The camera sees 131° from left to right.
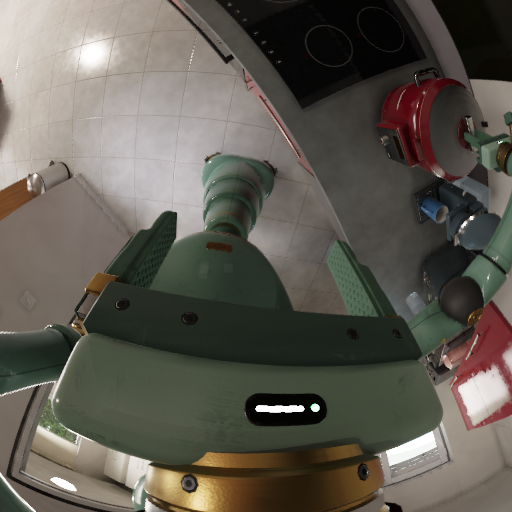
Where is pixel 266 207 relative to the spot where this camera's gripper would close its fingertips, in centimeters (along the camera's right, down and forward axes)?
(8.1, -36.3, 155.0)

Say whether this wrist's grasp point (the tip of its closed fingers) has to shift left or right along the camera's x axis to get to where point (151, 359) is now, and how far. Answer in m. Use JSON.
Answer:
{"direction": "left", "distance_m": 0.025}

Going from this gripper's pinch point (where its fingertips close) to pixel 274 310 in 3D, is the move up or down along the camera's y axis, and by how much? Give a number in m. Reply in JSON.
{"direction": "down", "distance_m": 0.029}

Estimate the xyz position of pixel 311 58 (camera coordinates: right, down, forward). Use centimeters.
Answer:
(16.3, -58.1, 46.1)

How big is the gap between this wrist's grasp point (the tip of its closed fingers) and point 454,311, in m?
0.354

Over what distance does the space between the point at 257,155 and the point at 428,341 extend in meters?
1.500

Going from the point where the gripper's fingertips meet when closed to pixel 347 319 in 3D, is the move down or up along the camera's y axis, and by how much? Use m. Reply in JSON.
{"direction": "down", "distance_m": 0.034}

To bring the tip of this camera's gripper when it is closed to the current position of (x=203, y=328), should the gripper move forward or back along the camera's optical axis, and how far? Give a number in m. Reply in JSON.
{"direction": "back", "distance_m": 0.096}

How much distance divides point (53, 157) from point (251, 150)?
1.851 metres

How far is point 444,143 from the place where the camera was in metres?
0.349

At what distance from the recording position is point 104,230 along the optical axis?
151.8 centimetres

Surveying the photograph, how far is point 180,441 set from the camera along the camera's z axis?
31mm

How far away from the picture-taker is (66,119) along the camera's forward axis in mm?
1148

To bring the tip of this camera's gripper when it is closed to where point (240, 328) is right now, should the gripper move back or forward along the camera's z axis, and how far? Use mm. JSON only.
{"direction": "back", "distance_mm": 93}

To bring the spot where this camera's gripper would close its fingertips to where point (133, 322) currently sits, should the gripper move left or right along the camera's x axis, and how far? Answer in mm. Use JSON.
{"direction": "left", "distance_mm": 34}

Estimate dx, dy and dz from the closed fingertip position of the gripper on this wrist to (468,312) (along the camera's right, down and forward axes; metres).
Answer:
(0.340, 0.103, 0.082)

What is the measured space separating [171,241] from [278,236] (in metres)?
1.735

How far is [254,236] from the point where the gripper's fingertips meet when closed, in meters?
1.699

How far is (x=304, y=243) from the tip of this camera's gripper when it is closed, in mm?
1787

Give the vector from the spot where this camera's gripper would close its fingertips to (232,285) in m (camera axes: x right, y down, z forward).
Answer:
(-0.047, 0.071, 0.288)
